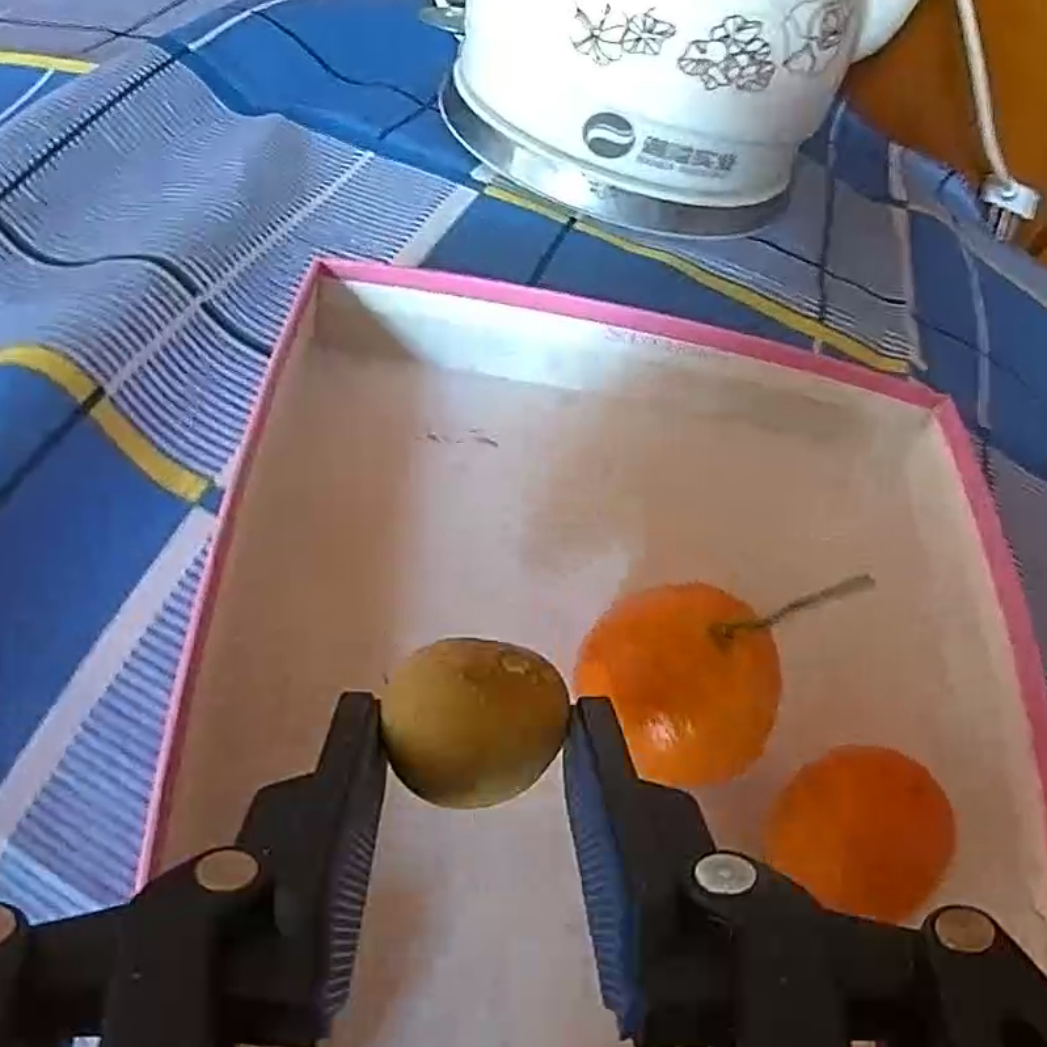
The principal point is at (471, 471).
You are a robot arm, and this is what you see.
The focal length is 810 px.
**Question:** Hey, could you tell me where the brown-green kiwi sits relative to the gripper camera? Give me x, y, z in cm, with the axes defined as x right, y down, z forward.
**Answer:** 0.1, 2.8, 10.5

